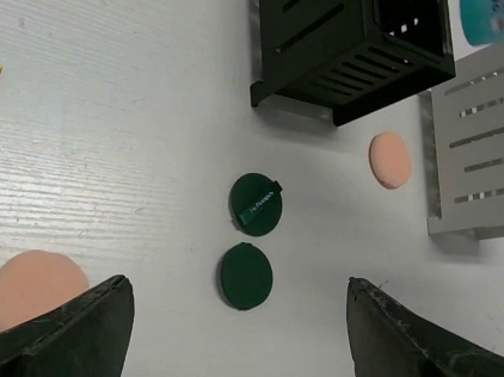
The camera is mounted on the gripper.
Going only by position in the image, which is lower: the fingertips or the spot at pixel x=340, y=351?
The spot at pixel x=340, y=351 is lower in the image.
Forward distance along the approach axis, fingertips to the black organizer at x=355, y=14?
Still 23.0 centimetres.
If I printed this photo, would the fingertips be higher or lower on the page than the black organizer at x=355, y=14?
In the photo, the fingertips appear lower than the black organizer at x=355, y=14.
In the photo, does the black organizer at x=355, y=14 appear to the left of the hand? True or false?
False
